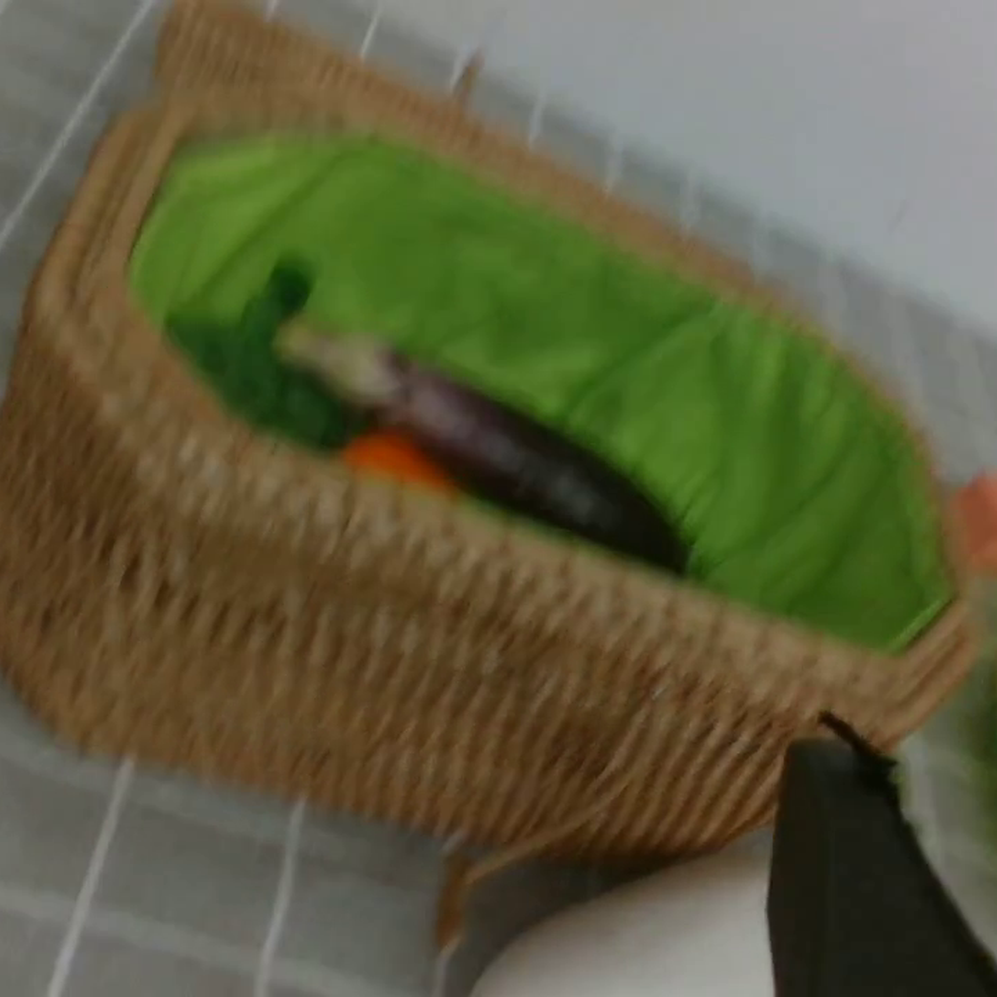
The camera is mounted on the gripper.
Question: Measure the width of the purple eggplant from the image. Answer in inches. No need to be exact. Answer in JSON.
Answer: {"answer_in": 1}

